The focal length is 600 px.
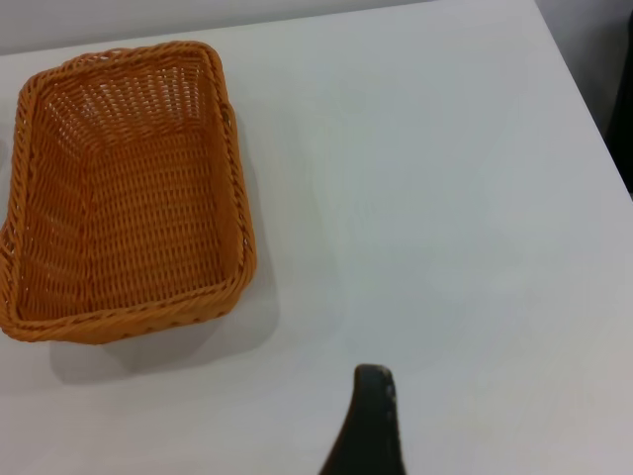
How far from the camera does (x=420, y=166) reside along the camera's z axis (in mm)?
603

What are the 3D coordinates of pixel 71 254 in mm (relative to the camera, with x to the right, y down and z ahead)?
(-218, 11, 551)

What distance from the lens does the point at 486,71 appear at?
2.182ft

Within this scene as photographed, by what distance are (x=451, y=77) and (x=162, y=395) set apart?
0.45 metres

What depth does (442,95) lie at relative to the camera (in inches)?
25.68

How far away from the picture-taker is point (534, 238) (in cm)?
54.7

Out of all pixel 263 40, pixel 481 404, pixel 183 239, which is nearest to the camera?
pixel 481 404

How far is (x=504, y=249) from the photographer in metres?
0.54

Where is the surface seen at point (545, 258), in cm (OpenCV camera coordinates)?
(20.7, 1.4, 53.6)

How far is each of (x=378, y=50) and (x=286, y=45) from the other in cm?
11.0

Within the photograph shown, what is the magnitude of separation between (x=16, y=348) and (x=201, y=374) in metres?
0.17

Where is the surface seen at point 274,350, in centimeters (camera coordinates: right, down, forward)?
(-3.1, 9.2, 51.2)

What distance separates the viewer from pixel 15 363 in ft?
1.72

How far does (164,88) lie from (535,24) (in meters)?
0.43

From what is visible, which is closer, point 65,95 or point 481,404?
point 481,404

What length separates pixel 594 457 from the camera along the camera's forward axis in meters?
0.44

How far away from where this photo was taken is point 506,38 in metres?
0.69

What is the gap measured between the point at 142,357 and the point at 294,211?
0.20 meters

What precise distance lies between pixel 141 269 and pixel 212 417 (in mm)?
156

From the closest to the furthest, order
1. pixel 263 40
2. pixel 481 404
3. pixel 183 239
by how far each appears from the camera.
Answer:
pixel 481 404 < pixel 183 239 < pixel 263 40

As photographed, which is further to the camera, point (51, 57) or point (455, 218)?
point (51, 57)

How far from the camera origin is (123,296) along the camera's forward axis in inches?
21.36
